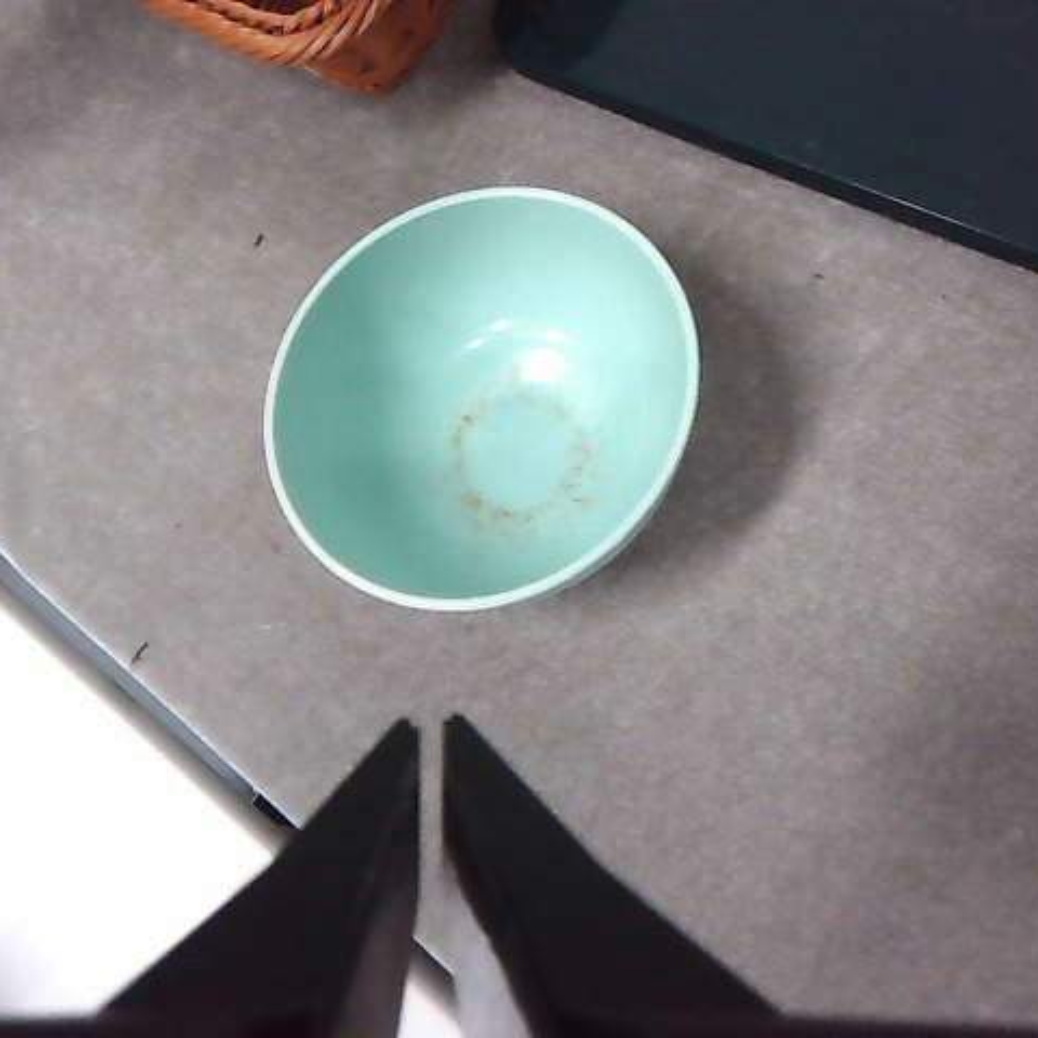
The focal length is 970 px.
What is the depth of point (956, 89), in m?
0.287
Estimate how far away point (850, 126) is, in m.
0.295
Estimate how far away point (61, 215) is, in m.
0.408
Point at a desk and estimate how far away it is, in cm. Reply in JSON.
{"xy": [842, 714], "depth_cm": 25.6}
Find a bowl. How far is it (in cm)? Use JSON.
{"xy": [481, 396], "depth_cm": 31.4}
